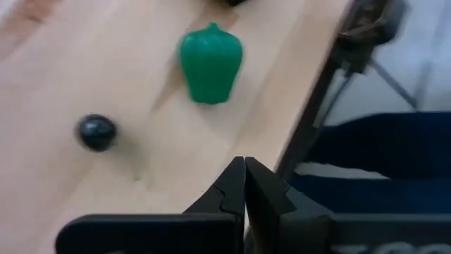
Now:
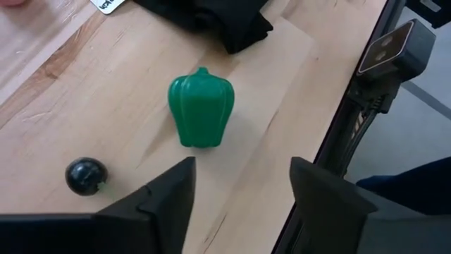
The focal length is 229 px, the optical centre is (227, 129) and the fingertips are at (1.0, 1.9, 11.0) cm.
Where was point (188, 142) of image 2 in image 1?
[200, 99]
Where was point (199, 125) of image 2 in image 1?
[213, 83]
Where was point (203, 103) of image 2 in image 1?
[220, 61]
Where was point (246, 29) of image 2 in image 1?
out of view
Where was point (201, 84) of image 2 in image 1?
[218, 41]
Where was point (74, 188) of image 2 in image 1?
[86, 145]
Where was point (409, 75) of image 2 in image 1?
[381, 40]
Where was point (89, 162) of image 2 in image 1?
[98, 120]
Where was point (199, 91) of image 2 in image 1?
[216, 48]
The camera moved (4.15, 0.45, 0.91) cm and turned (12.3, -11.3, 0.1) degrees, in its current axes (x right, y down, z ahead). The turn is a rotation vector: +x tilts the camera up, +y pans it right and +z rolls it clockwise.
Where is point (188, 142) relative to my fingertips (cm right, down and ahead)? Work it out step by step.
In image 1: (200, 99)
Lens distortion: small
Corrected for the turn = (200, 99) rotated by (-12.3, 11.3, -0.1) degrees = (246, 149)
Disparity in x = 246 - 188 = 58 px
Pixels from centre = 246 - 227 = 19 px
Depth = (focal length × move right - pixels from centre × move ahead) / disparity = (229 × 4.15 - 19 × 0.91) / 58 = (950.35 - 17.29) / 58 = 933.06 / 58 = 16.1 cm
Right of the camera = (x - centre x) × depth / focal length = (188 - 227) × 16.1 / 229 = -2.7 cm
Down from the camera = (y - centre y) × depth / focal length = (142 - 129) × 16.1 / 229 = 0.9 cm
From the fingertips = (right, down, depth) - fingertips = (-2.7, 0.9, 16.1) - (1.0, 1.9, 11.0) = (-3.7, -1.0, 5.1) cm
Between the fingers? no
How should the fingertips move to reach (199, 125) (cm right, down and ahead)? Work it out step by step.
In image 1: (213, 83)
Lens distortion: small
Corrected for the turn = (213, 83) rotated by (-12.3, 11.3, -0.1) degrees = (258, 133)
Disparity in x = 258 - 199 = 59 px
Pixels from centre = 258 - 227 = 31 px
Depth = (focal length × move right - pixels from centre × move ahead) / disparity = (229 × 4.15 - 31 × 0.91) / 59 = (950.35 - 28.21) / 59 = 922.14 / 59 = 15.6 cm
Right of the camera = (x - centre x) × depth / focal length = (199 - 227) × 15.6 / 229 = -1.9 cm
Down from the camera = (y - centre y) × depth / focal length = (125 - 129) × 15.6 / 229 = -0.3 cm
From the fingertips = (right, down, depth) - fingertips = (-1.9, -0.3, 15.6) - (1.0, 1.9, 11.0) = (-2.9, -2.2, 4.6) cm
Between the fingers? no
